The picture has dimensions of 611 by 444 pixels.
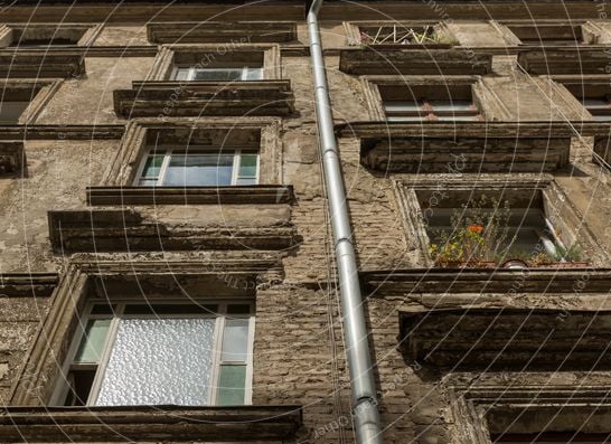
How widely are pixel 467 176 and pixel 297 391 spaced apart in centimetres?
427

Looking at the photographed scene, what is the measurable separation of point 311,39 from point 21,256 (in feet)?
20.3

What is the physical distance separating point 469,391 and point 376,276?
1609 mm

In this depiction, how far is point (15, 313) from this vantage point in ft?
21.5

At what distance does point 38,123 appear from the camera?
10402mm

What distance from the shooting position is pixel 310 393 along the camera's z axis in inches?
225

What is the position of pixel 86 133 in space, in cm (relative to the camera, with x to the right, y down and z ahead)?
(-312, -126, 1018)

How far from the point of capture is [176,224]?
7.95 meters

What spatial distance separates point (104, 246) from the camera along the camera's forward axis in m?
7.56

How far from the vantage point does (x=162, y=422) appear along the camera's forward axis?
5307mm

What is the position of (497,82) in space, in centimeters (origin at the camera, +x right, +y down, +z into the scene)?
(329, -240, 1242)

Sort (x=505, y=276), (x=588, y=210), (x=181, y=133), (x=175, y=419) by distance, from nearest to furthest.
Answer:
(x=175, y=419), (x=505, y=276), (x=588, y=210), (x=181, y=133)

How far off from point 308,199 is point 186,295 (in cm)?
206

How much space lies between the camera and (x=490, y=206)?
866 cm

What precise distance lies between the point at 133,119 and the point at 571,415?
7.49 m

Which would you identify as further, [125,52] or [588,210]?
[125,52]

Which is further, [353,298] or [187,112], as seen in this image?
[187,112]

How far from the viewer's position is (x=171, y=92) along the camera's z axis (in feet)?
36.8

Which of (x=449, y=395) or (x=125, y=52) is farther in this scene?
(x=125, y=52)

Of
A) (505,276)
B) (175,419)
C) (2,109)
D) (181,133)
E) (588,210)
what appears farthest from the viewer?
(2,109)

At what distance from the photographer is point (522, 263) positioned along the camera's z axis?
718 cm

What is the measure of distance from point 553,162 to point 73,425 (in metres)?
6.50

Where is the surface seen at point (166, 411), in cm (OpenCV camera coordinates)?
(-103, 140, 536)
